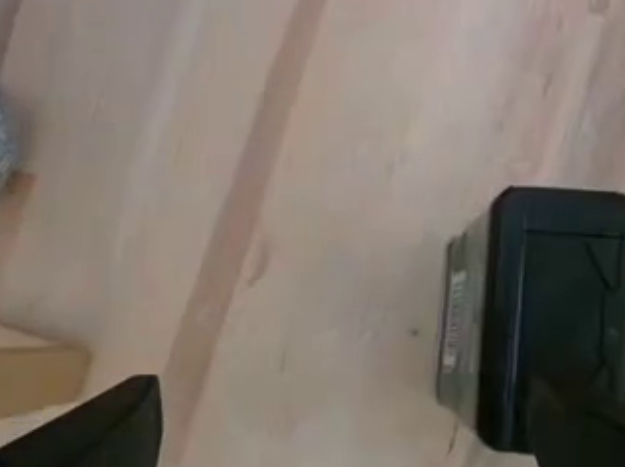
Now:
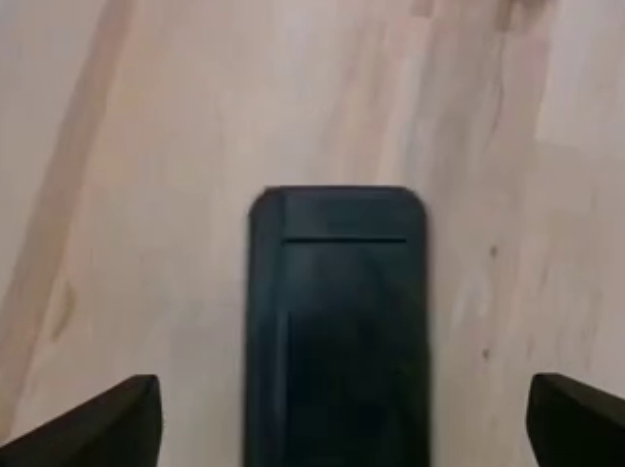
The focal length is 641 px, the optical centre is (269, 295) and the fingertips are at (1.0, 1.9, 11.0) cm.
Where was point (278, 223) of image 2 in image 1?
[520, 220]
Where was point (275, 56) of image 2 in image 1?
[456, 46]
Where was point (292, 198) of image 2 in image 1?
[531, 198]
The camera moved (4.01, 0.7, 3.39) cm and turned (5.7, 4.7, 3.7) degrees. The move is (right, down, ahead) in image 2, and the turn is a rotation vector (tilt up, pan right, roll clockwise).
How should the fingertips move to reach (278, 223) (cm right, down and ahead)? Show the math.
Match in image 1: (520, 220)
Lens distortion: small
Without the rotation = (520, 220) rotated by (-5.7, -4.7, -3.7) degrees = (456, 271)
Disparity in x = 456 - 278 = 178 px
Pixels from centre = 456 - 269 = 187 px
Depth = (focal length * move right - pixels from centre * move ahead) / disparity = (641 * 4.01 - 187 * 3.39) / 178 = (2570.41 - 633.93) / 178 = 1936.48 / 178 = 10.9 cm
Right of the camera = (x - centre x) * depth / focal length = (278 - 269) * 10.9 / 641 = 0.2 cm
Down from the camera = (y - centre y) * depth / focal length = (223 - 295) * 10.9 / 641 = -1.2 cm
Offset = (right, down, depth) - fingertips = (0.2, -1.2, 10.9) - (1.0, 1.9, 11.0) = (-0.8, -3.1, -0.1) cm
Between the fingers? no
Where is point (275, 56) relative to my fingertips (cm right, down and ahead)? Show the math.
Match in image 1: (456, 46)
Lens distortion: small
Without the rotation = (456, 46) rotated by (-5.7, -4.7, -3.7) degrees = (382, 112)
Disparity in x = 382 - 275 = 107 px
Pixels from centre = 382 - 269 = 113 px
Depth = (focal length * move right - pixels from centre * move ahead) / disparity = (641 * 4.01 - 113 * 3.39) / 107 = (2570.41 - 383.07) / 107 = 2187.34 / 107 = 20.4 cm
Right of the camera = (x - centre x) * depth / focal length = (275 - 269) * 20.4 / 641 = 0.2 cm
Down from the camera = (y - centre y) * depth / focal length = (56 - 295) * 20.4 / 641 = -7.6 cm
Offset = (right, down, depth) - fingertips = (0.2, -7.6, 20.4) - (1.0, 1.9, 11.0) = (-0.8, -9.5, 9.4) cm
Between the fingers? no
